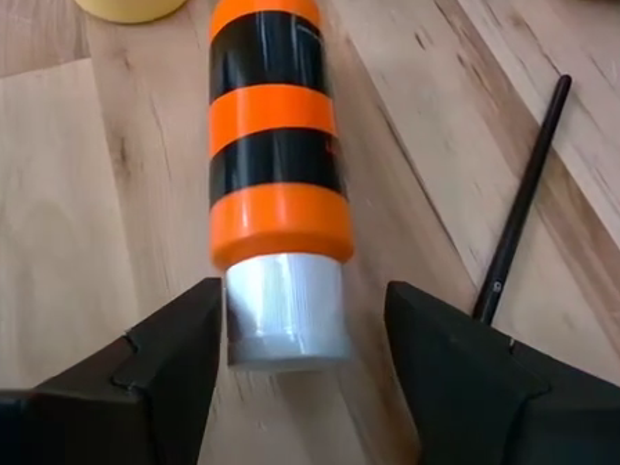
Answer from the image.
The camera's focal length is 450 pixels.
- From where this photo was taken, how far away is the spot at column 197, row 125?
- It's 13.9 cm away.
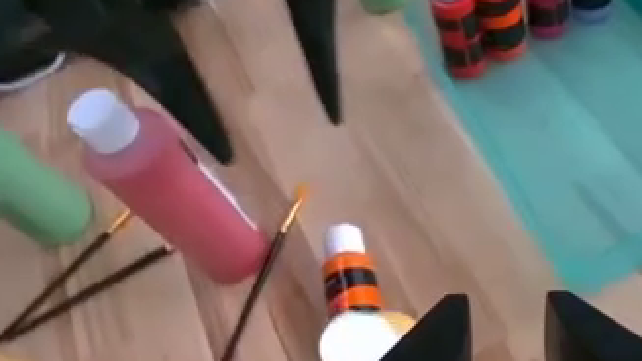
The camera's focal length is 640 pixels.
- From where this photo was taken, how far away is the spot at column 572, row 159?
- It's 42.5 cm away.
